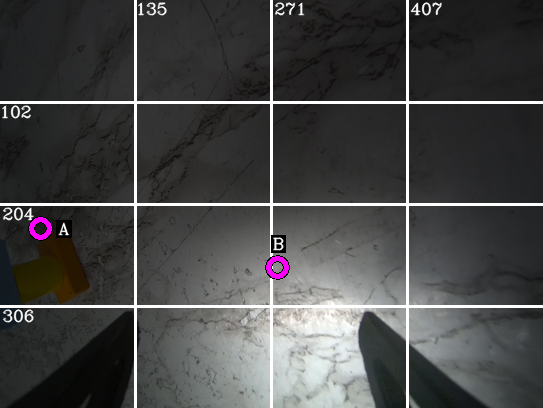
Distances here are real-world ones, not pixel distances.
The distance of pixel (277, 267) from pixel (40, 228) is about 25.4 cm.
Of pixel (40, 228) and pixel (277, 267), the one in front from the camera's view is pixel (277, 267).
